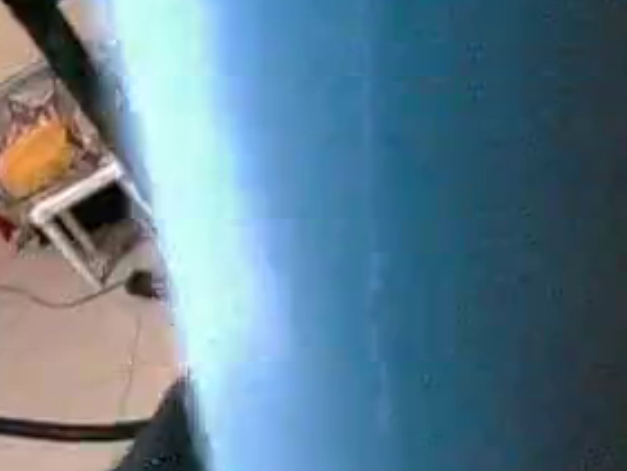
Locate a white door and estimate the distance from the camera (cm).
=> Can't see any white door.
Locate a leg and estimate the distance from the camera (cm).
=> (516, 244), 4.3 centimeters
